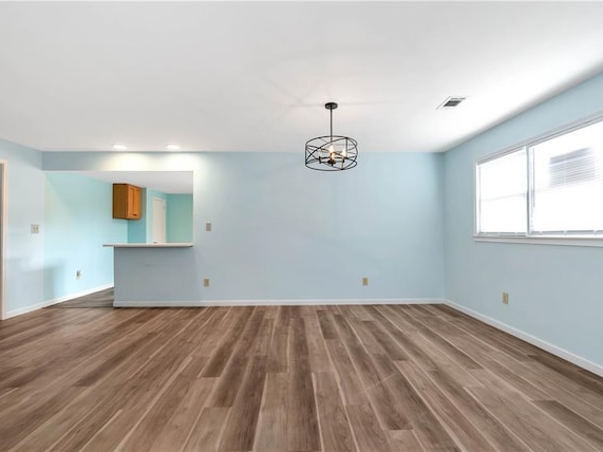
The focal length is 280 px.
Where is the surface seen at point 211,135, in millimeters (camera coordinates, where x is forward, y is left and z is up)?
(3621, 1182, 1186)

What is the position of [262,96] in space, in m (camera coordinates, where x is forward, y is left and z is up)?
(2.56, 0.37, 1.20)

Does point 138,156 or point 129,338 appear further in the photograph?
point 138,156

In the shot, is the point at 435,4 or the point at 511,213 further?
the point at 511,213

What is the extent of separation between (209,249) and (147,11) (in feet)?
10.8

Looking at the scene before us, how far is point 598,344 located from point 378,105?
107 inches

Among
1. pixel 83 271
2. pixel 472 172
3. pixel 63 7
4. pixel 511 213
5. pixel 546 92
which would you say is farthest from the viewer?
pixel 83 271

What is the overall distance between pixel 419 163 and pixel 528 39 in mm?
2733

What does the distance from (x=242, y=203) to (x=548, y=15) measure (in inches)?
148

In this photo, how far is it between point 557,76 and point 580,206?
1096 millimetres

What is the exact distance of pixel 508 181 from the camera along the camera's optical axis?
327 cm

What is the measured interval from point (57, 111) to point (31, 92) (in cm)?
41

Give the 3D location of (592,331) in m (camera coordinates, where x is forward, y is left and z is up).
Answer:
(2.27, -2.34, -0.84)

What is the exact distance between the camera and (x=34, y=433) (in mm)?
1535

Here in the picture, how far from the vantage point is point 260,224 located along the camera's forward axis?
4.40 meters

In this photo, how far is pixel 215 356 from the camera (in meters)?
2.52

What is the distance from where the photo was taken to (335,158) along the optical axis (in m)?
2.61

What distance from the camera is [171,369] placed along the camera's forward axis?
227 cm

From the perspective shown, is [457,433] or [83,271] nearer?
[457,433]

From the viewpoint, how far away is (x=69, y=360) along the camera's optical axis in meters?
2.43

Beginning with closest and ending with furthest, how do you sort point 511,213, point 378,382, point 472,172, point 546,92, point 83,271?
point 378,382 → point 546,92 → point 511,213 → point 472,172 → point 83,271

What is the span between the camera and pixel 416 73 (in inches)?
87.9

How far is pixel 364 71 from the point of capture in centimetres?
218
